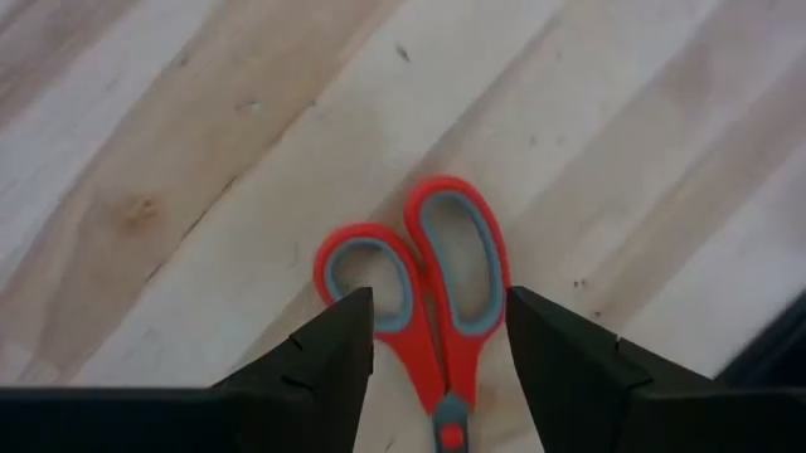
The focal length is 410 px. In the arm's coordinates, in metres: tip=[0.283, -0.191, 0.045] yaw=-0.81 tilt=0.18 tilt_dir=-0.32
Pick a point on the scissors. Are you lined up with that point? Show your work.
Scissors: pixel (446, 391)
Where the gripper would land: (410, 242)
Error right in the image ~ 0.016 m
Error up in the image ~ -0.069 m
Image right, in the arm's axes = (cos(yaw), sin(yaw)) = (cos(-0.81), sin(-0.81)) = (0.689, -0.724)
Image up, in the arm's axes = (-sin(yaw), cos(yaw)) = (0.724, 0.689)
Move = error right * image right + error up * image up = 0.016 * (0.689, -0.724) + (-0.069) * (0.724, 0.689) = (-0.039, -0.059) m
Goal = tip + move = (0.283, -0.191) + (-0.039, -0.059) = (0.244, -0.250) m
Distance to move = sqrt((-0.039)**2 + (-0.059)**2) = 0.071 m
Lined up (within 0.02 m)? 0.071 >= 0.02, so no
